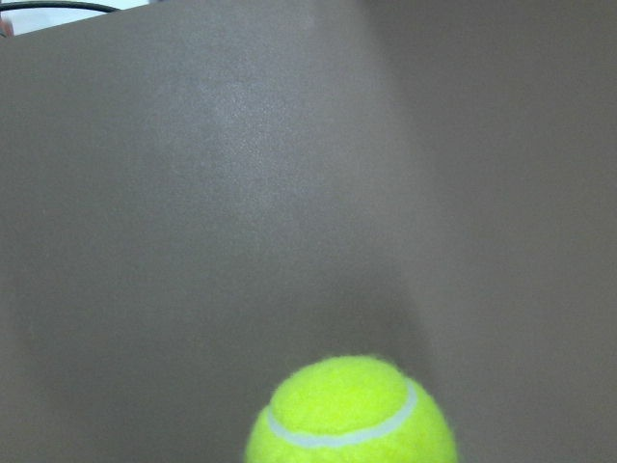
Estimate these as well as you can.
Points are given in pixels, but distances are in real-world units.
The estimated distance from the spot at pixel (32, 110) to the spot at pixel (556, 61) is 26.6 cm.
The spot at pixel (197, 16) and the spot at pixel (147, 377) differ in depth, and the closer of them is the spot at pixel (147, 377).
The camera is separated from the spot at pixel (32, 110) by 20.8 cm.
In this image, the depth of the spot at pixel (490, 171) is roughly 22.0 cm.
